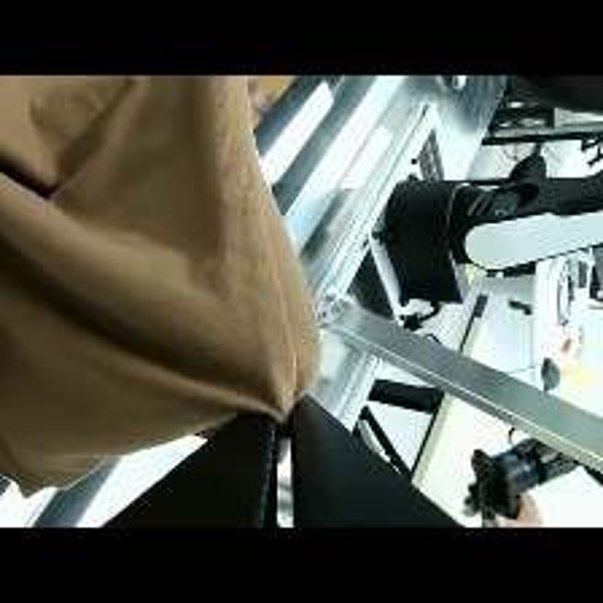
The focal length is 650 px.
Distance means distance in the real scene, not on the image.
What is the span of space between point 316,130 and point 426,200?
14.9 cm

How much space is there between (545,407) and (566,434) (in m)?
0.03

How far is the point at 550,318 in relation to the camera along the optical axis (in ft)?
5.40

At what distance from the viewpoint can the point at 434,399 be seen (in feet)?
3.15

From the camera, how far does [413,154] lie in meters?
0.76

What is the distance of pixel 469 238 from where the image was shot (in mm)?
653

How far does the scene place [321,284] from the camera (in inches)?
24.70

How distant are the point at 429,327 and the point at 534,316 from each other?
0.76 m

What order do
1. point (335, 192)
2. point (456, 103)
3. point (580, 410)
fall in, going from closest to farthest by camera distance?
point (580, 410) < point (335, 192) < point (456, 103)

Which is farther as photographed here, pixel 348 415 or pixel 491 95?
pixel 491 95

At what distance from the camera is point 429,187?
27.37 inches

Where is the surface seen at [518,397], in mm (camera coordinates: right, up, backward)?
(175, -63, -476)

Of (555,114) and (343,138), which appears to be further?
(555,114)

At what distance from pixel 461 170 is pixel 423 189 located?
291 millimetres

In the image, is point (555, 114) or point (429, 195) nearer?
point (429, 195)

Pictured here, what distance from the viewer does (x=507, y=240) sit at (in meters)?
0.63

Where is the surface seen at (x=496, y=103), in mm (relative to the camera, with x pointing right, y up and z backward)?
(356, 345, -1067)

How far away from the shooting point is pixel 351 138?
0.66m

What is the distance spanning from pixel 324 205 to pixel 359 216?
0.07 metres

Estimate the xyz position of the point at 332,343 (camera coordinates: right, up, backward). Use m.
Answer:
(0.053, -0.033, -0.669)

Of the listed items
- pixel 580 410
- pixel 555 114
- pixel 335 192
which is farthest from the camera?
pixel 555 114

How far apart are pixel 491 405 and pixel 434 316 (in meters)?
0.37

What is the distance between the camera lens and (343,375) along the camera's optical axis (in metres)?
0.70
